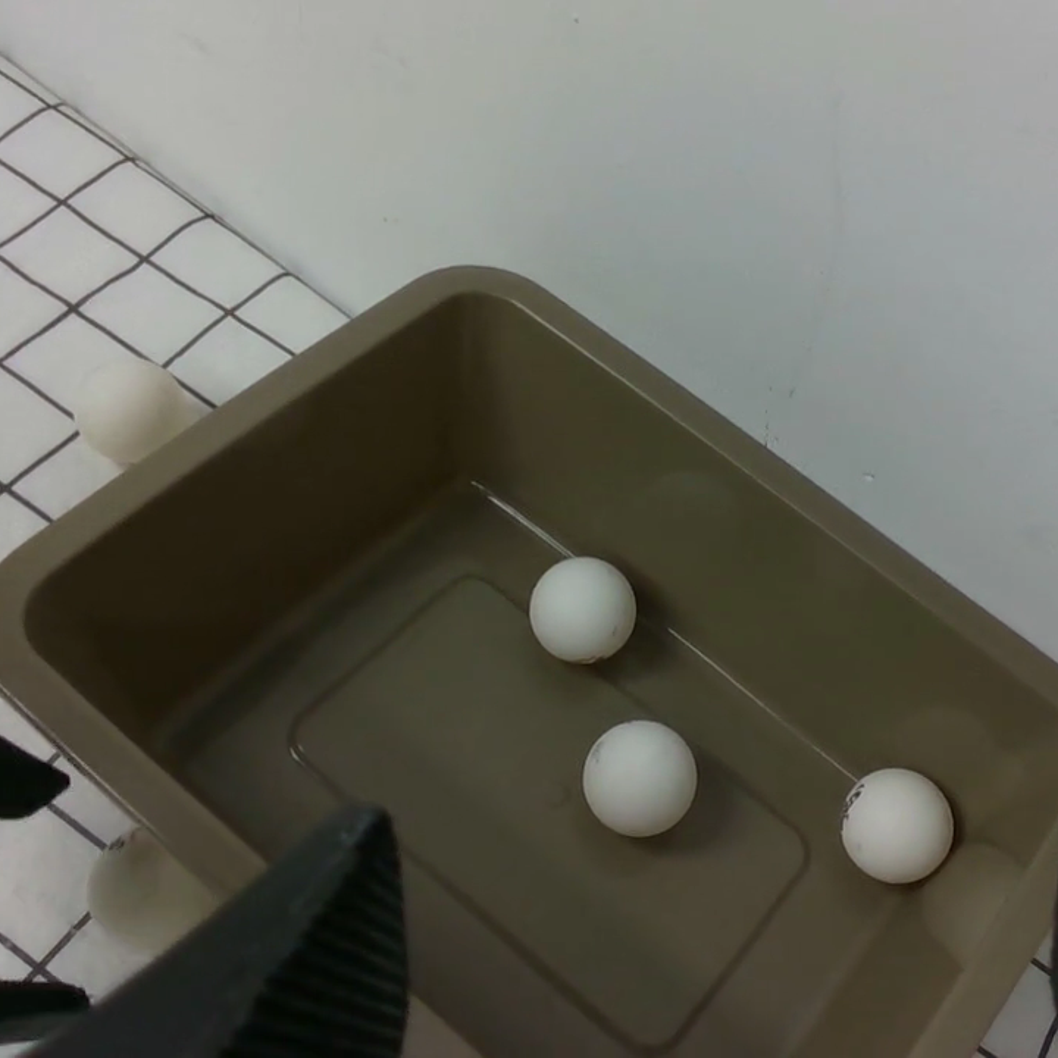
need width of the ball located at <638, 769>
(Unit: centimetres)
4.0 centimetres.
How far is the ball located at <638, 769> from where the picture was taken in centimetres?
46.1 centimetres.
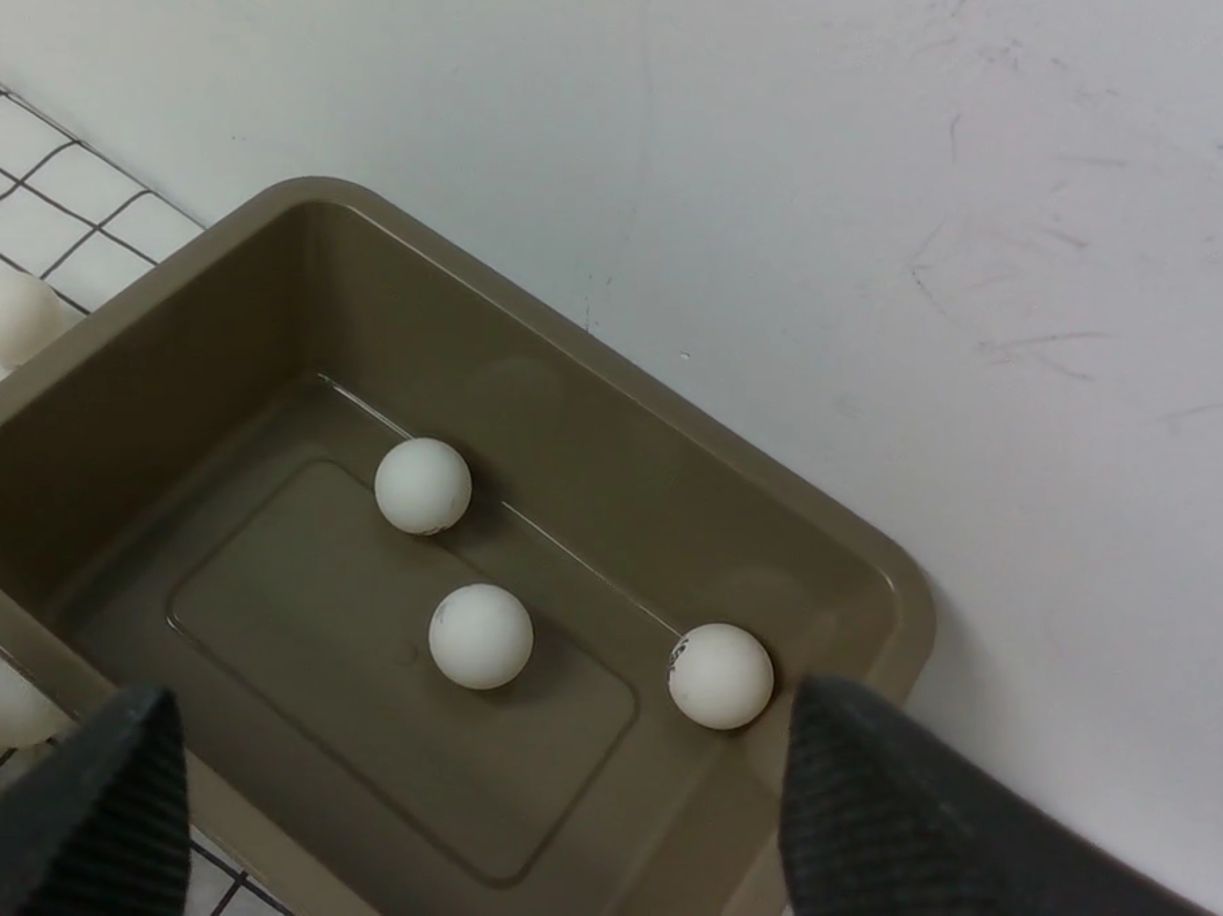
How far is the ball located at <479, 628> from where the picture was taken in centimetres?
46.4 centimetres.
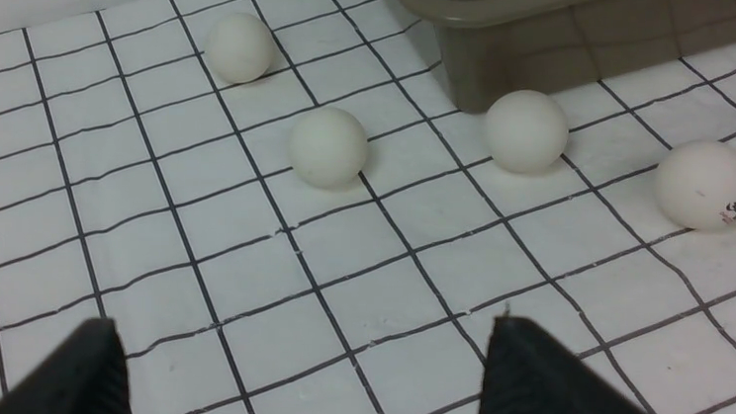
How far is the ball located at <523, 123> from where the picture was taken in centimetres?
43.1 centimetres.
